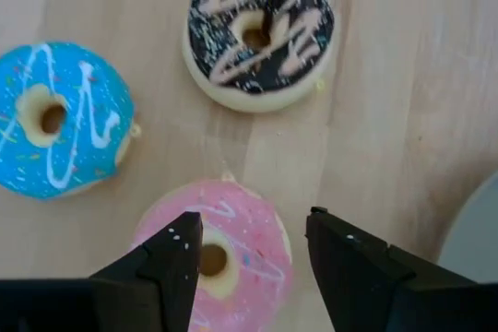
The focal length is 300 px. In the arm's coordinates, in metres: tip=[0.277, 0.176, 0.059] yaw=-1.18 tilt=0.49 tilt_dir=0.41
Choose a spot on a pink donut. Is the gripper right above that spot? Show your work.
Pink donut: pixel (222, 254)
Where the gripper would land: (247, 214)
Error right in the image ≈ -0.013 m
Error up in the image ≈ -0.021 m
Image right, in the arm's axes = (cos(yaw), sin(yaw)) = (cos(-1.18), sin(-1.18)) = (0.381, -0.925)
Image up, in the arm's axes = (-sin(yaw), cos(yaw)) = (0.925, 0.381)
Move = error right × image right + error up × image up = -0.013 × (0.381, -0.925) + (-0.021) × (0.925, 0.381) = (-0.024, 0.004) m
New position = tip + move = (0.277, 0.176) + (-0.024, 0.004) = (0.253, 0.180) m
Length of the move = √((-0.024)² + 0.004²) = 0.024 m
Lined up (within 0.02 m)? 0.024 ≥ 0.02, so no
